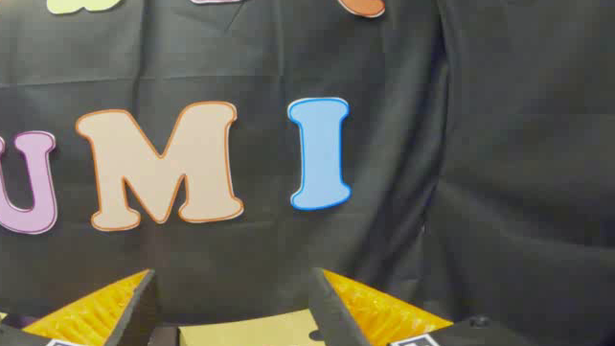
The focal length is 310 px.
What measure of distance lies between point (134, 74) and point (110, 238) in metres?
0.455

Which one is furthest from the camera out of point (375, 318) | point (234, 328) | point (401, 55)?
point (401, 55)

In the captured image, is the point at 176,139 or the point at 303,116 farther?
the point at 303,116

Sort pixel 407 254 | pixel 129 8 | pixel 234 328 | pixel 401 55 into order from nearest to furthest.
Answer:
pixel 129 8
pixel 234 328
pixel 401 55
pixel 407 254

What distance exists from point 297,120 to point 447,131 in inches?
19.17

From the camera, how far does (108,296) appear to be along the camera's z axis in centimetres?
10.0

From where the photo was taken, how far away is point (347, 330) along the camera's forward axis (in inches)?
3.87

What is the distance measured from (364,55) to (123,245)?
0.851m

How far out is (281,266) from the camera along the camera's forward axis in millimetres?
796

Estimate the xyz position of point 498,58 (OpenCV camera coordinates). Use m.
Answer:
(0.554, -0.333, 0.700)

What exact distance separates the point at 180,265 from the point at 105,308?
0.679 m

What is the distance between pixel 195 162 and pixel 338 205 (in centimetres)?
39.1

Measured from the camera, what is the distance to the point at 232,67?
68.5cm

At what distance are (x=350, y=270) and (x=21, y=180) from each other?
931mm

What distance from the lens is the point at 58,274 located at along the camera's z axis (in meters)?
0.584

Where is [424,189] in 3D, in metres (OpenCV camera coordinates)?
(0.374, 0.063, 0.948)

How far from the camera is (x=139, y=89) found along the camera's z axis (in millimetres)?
613

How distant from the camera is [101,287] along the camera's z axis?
0.630m

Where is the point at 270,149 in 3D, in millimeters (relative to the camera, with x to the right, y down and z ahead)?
(-87, -63, 744)

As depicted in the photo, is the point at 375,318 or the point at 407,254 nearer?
the point at 375,318

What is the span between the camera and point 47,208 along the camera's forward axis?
56.2 cm

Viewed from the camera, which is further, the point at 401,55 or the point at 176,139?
the point at 401,55

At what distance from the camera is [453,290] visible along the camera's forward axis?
34.31 inches
